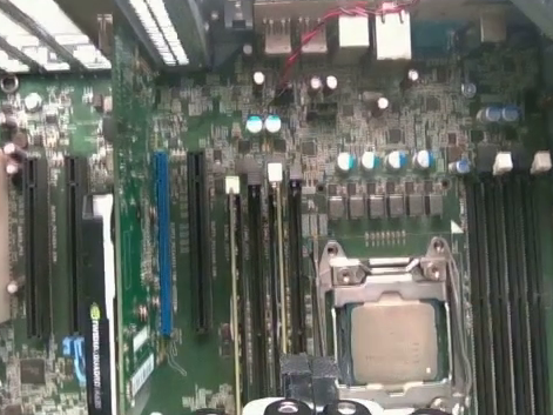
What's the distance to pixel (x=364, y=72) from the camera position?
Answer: 24.0 centimeters
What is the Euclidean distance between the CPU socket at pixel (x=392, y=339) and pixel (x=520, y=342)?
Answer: 6.9 centimeters
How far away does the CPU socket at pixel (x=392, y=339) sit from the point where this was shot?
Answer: 23.4 centimeters
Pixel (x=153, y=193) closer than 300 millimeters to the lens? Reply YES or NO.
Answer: YES
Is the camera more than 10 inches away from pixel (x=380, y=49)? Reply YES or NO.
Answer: NO
